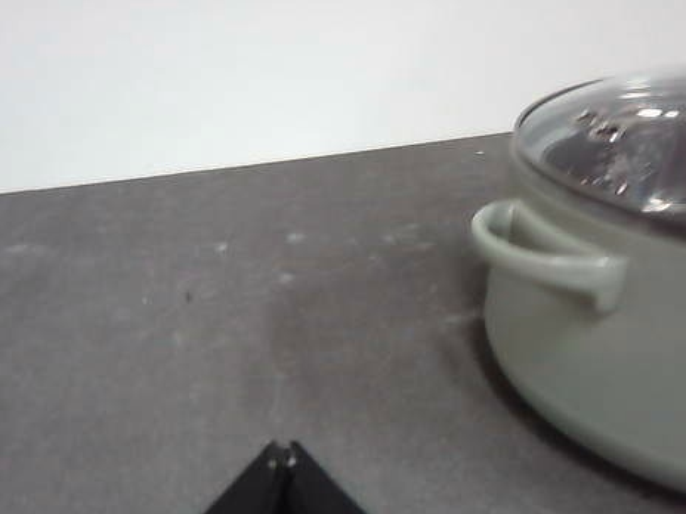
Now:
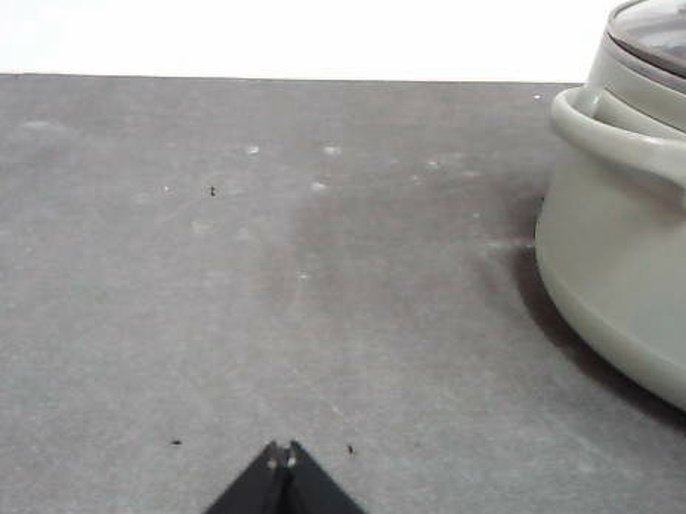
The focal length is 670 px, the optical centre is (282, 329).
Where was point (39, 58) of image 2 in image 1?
[11, 178]
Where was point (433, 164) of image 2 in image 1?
[390, 239]
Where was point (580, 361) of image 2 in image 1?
[540, 430]
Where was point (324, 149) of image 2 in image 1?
[288, 237]
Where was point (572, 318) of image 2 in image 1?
[526, 395]
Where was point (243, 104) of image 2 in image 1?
[207, 198]
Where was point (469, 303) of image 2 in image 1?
[435, 384]
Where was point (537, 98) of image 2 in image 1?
[480, 154]
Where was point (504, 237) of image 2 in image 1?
[462, 308]
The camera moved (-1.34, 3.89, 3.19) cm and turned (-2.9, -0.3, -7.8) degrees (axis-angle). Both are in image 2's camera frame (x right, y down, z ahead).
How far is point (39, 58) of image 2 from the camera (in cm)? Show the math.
Same point in image 1: (11, 178)
Lens distortion: small
Without the rotation = (11, 178) rotated by (2.9, 0.3, 7.8) degrees = (37, 107)
Parallax in y = 107 - 58 = 49 px
Pixels from centre = 107 - 329 = -222 px
Depth = (focal length * move down - pixels from centre * move ahead) / parallax = (670 * 3.89 - (-222) * 3.19) / 49 = (2606.3 - (-708.18)) / 49 = 3314.48 / 49 = 67.6 cm
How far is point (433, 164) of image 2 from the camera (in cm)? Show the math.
Same point in image 1: (390, 239)
Lens distortion: small
Without the rotation = (390, 239) rotated by (2.9, 0.3, 7.8) degrees = (408, 220)
Parallax in y = 220 - 164 = 56 px
Pixels from centre = 220 - 329 = -109 px
Depth = (focal length * move down - pixels from centre * move ahead) / parallax = (670 * 3.89 - (-109) * 3.19) / 56 = (2606.3 - (-347.71)) / 56 = 2954.01 / 56 = 52.8 cm
